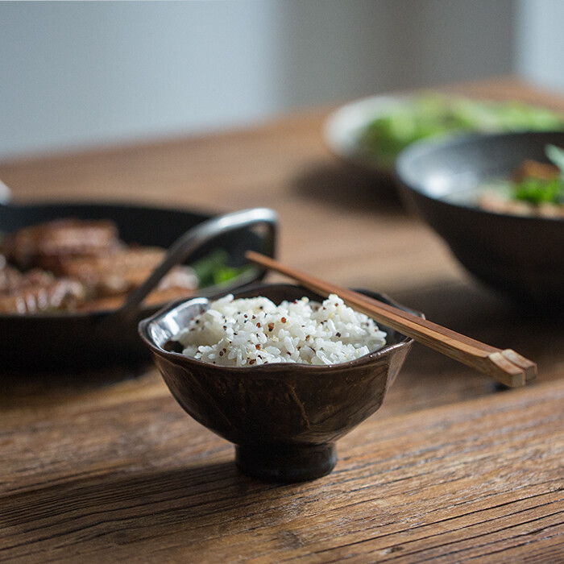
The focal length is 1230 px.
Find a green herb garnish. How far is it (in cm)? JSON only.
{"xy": [217, 268], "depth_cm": 80.7}
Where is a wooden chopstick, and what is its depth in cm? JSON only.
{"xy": [420, 328], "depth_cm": 52.6}
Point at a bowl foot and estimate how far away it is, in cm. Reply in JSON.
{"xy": [286, 461], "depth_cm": 56.4}
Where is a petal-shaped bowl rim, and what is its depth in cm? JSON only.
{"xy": [274, 365], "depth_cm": 51.0}
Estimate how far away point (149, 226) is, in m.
0.866
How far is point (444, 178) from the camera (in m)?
0.864
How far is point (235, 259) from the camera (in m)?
0.825
